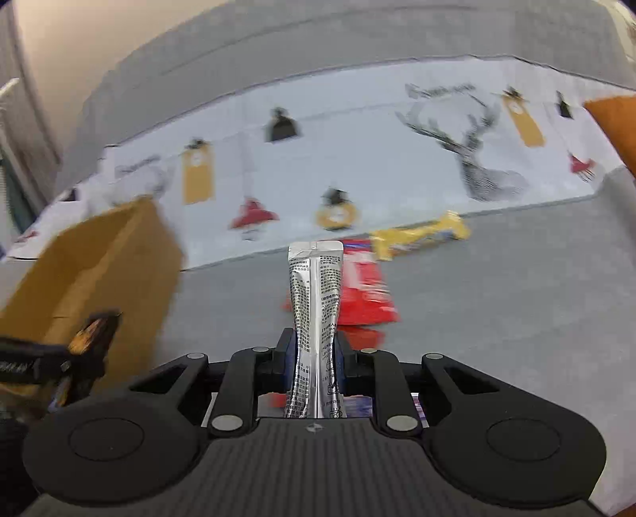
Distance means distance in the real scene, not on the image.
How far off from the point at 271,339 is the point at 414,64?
513 mm

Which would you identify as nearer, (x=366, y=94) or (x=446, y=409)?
(x=446, y=409)

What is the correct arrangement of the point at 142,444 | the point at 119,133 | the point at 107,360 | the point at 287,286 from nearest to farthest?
the point at 142,444 → the point at 107,360 → the point at 287,286 → the point at 119,133

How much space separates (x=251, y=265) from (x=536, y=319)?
36.9 centimetres

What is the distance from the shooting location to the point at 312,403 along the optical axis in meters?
0.109

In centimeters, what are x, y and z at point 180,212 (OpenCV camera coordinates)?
(-24.3, -9.7, 49.0)

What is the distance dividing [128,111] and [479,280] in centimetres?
74.9

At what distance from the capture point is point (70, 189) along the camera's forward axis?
21.26 inches

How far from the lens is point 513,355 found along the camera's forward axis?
0.732 ft

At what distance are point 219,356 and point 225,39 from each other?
1.940ft

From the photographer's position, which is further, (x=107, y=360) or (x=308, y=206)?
(x=308, y=206)

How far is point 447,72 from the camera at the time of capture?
1.372ft

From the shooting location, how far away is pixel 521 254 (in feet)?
1.004

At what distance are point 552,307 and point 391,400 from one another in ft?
0.955

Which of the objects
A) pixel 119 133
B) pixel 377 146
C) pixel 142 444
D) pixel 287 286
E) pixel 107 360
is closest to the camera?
pixel 142 444

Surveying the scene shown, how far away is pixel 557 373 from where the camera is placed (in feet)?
0.627

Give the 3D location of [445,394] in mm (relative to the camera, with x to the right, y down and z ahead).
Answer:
(33, 33, 67)

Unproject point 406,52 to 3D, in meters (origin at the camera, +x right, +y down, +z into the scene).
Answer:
(0.167, -0.394, 0.424)

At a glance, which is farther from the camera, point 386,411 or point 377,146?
point 377,146

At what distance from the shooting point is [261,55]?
457mm

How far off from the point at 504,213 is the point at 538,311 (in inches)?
6.95

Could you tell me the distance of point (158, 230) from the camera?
396mm

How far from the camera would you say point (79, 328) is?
22.3 cm
